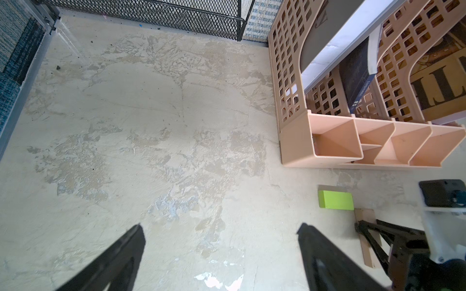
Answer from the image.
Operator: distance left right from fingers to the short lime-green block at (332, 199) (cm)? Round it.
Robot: Right by 19 cm.
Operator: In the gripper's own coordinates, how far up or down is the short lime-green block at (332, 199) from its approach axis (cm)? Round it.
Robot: Down by 13 cm.
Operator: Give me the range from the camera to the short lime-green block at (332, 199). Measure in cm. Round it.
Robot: 30 cm.
